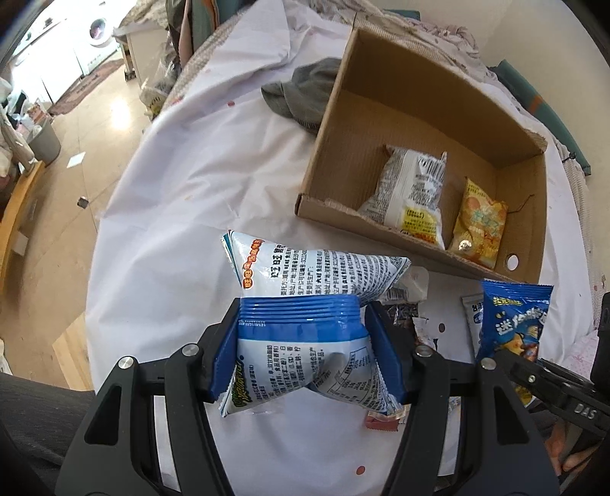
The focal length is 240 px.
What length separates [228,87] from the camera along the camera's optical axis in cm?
27.4

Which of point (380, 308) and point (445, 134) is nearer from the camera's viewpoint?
point (380, 308)

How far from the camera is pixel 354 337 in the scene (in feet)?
0.281

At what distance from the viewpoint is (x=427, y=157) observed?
0.191m

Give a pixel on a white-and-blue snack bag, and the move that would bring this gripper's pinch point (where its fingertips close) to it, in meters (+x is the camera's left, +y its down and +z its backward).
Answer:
(317, 267), offset (-0.005, -0.025, 0.029)

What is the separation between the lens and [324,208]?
15.7cm

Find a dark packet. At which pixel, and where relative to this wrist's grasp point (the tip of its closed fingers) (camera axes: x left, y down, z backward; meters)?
(404, 317), offset (-0.094, 0.034, -0.072)

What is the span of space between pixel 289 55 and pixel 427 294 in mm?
462

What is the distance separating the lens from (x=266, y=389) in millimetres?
85

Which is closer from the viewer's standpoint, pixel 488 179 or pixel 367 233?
pixel 367 233

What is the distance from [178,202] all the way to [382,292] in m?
0.217

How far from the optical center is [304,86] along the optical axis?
0.274m

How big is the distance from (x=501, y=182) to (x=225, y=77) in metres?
0.452

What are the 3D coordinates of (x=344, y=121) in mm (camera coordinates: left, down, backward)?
(-46, -146, -250)

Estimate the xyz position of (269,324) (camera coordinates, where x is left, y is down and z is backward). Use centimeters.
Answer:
(1.5, 3.2, -9.0)

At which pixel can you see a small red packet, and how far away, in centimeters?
[381, 424], 16.2 centimeters

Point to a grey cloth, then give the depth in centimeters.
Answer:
(305,92), 26.8 centimeters

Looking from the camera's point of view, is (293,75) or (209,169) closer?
(209,169)

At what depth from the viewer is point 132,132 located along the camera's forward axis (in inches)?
32.37

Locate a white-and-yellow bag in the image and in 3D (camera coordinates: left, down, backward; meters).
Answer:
[412,191], at (-0.097, -0.049, -0.195)

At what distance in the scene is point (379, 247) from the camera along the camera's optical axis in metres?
0.236

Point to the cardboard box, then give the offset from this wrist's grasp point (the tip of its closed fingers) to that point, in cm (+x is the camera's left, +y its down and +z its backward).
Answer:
(419, 92), offset (-13.1, -21.0, -7.5)

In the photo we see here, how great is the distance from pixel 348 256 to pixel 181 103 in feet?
0.924
